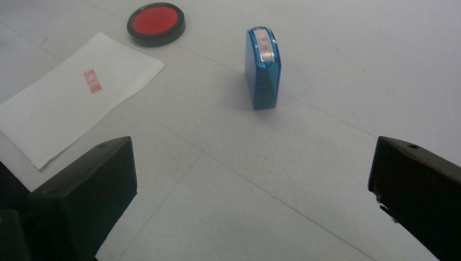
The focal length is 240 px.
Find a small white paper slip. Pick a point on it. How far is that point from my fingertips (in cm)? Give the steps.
Where the fingertips would meet: pixel (248, 143), depth ~ 11.2 cm
Small white paper slip: pixel (51, 112), depth ~ 23.6 cm
Ahead = object depth - fingertip depth = 23.6 - 11.2 = 12.4 cm
Right of the fingertips ~ -18.8 cm
Down from the fingertips ~ -2.4 cm
Straight-line distance = sqrt(ahead**2 + right**2 + down**2) = sqrt(12.4**2 + (-18.8)**2 + (-2.4)**2) = 22.6 cm
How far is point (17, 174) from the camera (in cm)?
20.3
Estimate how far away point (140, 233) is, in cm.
17.3
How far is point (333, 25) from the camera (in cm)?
27.7
